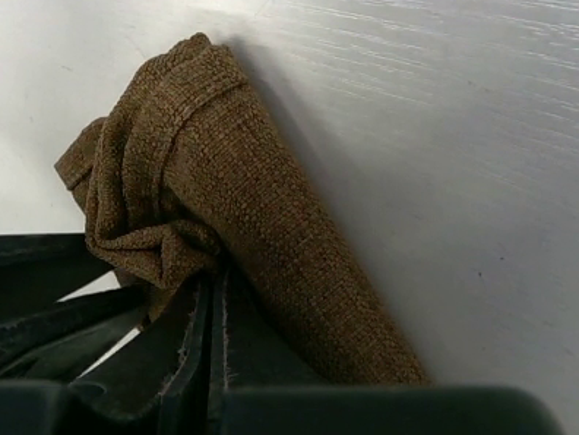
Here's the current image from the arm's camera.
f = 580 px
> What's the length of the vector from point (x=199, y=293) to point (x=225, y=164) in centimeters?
2.8 cm
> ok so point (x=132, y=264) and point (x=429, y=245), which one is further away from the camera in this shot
point (x=132, y=264)
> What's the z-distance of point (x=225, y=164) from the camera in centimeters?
12.2 cm
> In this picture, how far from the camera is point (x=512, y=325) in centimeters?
11.0 cm
